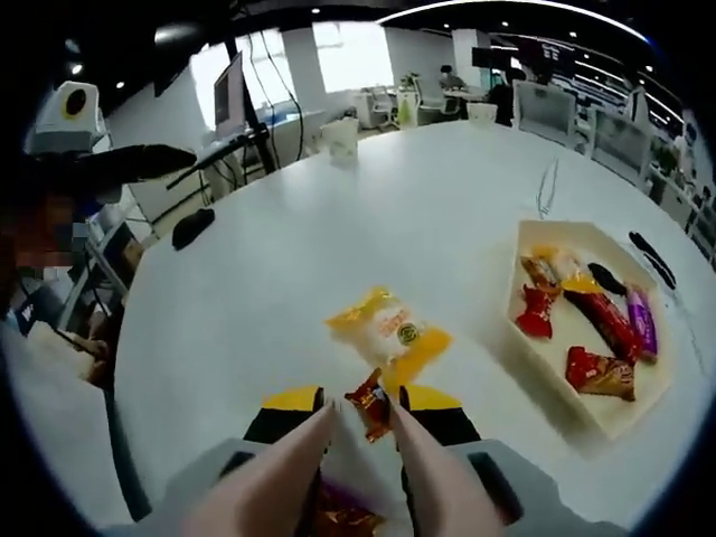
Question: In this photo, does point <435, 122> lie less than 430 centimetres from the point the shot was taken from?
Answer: Yes.

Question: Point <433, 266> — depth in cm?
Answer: 19.8 centimetres.

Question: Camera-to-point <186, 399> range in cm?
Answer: 13.8 centimetres.

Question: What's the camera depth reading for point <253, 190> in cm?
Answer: 41.6 centimetres.

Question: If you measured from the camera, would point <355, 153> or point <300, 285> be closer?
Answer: Point <300, 285>.

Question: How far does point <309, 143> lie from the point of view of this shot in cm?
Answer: 184.9 centimetres.

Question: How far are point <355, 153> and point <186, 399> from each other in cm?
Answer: 45.9 centimetres.

